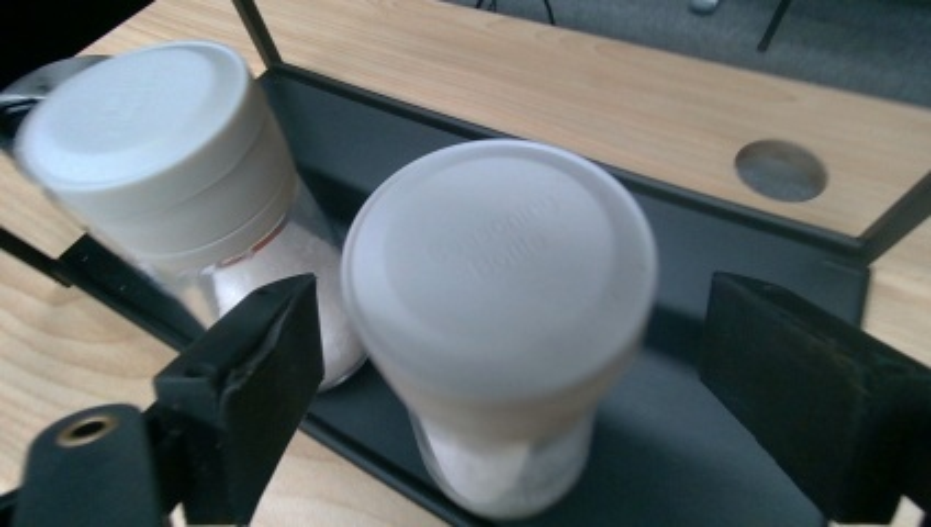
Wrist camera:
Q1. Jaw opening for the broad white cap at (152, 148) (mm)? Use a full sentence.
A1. The breadth of the broad white cap at (152, 148) is about 50 mm.

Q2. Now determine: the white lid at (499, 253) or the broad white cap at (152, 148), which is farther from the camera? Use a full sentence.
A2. Out of the white lid at (499, 253) and the broad white cap at (152, 148), the one further from the camera is the broad white cap.

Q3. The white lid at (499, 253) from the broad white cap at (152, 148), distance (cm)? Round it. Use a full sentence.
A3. In the real scene, the white lid at (499, 253) and the broad white cap at (152, 148) are separated by 8 cm, point to point.

